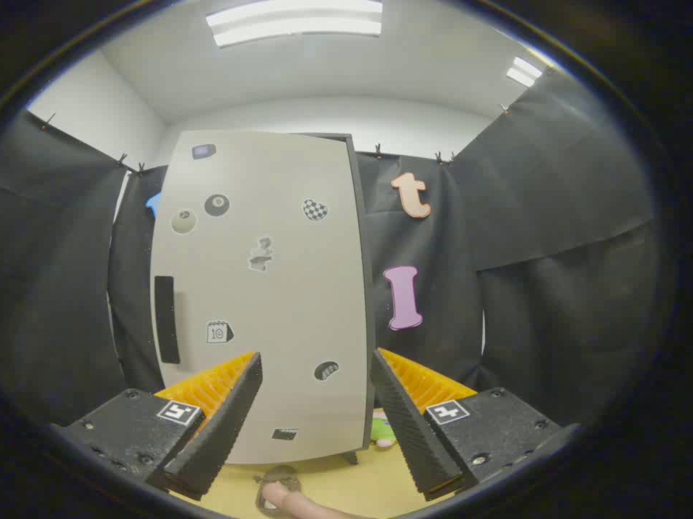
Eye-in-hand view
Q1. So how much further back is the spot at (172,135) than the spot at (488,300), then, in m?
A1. 0.815 metres

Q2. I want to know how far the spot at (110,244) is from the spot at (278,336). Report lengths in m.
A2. 1.366 metres

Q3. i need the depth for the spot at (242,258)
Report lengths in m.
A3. 0.343 metres

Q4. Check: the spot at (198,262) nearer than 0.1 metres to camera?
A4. no

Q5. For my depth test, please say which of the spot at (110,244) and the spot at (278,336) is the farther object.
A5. the spot at (110,244)

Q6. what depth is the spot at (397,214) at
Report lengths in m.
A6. 1.229 metres

